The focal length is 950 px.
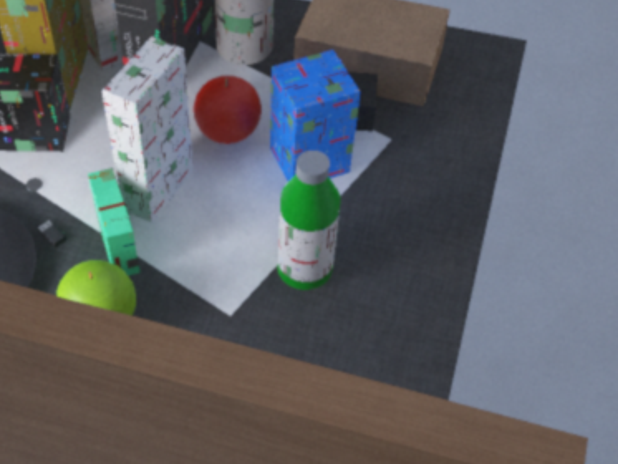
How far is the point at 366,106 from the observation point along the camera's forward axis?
3.604 ft

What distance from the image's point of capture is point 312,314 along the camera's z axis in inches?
38.19

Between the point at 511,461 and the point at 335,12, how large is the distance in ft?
3.02

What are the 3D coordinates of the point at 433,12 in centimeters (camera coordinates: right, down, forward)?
(14.5, -25.9, 116.4)

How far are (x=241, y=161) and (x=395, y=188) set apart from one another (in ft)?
0.58

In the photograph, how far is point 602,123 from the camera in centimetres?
248.6

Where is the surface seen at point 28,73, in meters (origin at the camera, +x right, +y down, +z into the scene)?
(-0.307, -0.174, 1.029)

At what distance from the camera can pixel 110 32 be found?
3.740 ft

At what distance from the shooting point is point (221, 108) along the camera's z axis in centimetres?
105.4

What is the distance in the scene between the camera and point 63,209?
103.9 centimetres

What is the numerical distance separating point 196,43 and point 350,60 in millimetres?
204

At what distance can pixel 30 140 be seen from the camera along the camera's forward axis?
3.520ft

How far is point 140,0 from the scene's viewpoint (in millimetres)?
1033

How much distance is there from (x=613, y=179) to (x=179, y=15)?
1.54 metres

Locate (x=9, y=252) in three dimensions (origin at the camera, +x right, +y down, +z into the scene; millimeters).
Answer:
(-319, 21, 989)

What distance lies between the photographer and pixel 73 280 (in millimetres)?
897
